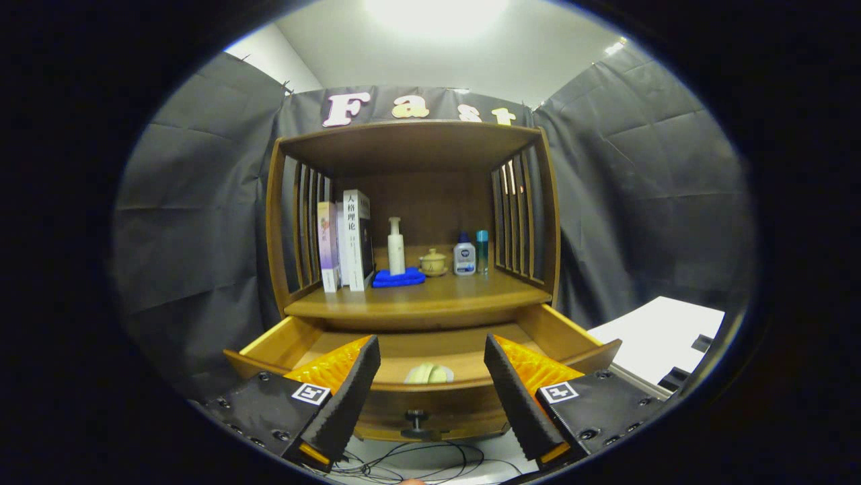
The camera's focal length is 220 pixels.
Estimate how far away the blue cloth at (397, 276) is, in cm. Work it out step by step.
Actual span ~ 12.7 cm
Endpoints: (374, 279), (423, 274)
Span in the image = sqrt((423 - 374)**2 + (279 - 274)**2) = 49 px
Depth = focal length * actual span / span in the image = 220 * 12.7 / 49 = 57.0 cm
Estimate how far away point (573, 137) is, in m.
1.006
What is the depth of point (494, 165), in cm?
60.2
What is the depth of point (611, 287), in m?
0.821
